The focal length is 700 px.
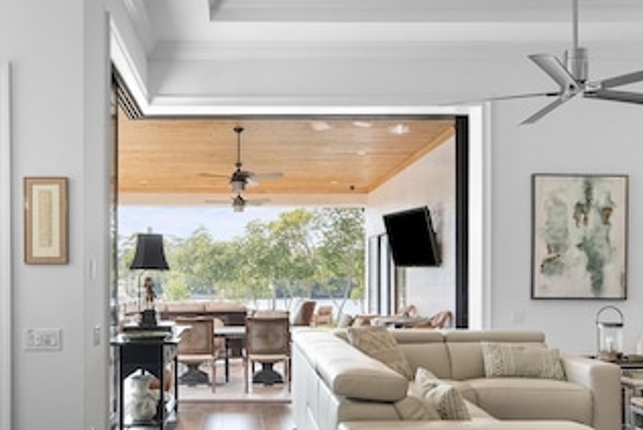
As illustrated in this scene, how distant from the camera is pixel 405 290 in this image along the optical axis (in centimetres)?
1022

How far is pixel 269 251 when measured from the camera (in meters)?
14.5

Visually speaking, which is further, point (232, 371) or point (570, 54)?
point (232, 371)

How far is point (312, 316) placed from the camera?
34.8 feet

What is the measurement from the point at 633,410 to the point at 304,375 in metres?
2.10

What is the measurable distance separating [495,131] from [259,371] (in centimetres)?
429

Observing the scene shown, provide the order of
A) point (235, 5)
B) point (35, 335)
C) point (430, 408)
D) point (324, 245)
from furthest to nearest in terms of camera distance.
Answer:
point (324, 245)
point (235, 5)
point (35, 335)
point (430, 408)

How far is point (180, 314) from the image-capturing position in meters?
11.1

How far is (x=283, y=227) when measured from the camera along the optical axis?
1460 centimetres

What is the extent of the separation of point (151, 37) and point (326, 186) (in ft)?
21.3

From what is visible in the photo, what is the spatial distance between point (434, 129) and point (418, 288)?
2339mm

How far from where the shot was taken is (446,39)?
637 centimetres

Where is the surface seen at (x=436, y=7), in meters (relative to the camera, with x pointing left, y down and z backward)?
(-0.89, -1.65, -5.94)

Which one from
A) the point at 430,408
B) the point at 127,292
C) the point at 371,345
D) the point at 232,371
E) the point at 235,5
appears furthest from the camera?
the point at 127,292

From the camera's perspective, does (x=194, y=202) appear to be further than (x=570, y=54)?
Yes

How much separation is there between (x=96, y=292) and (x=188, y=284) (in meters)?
10.4

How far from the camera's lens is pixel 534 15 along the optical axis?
19.8ft

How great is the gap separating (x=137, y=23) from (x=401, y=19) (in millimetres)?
2117

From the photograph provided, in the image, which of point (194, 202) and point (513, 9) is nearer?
point (513, 9)

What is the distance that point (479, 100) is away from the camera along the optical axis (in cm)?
626

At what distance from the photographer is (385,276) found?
11.8 metres

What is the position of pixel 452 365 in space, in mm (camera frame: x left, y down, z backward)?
(-991, 1163, -5440)

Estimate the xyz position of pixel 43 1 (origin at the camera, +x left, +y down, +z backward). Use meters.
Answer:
(1.51, -1.16, -3.77)
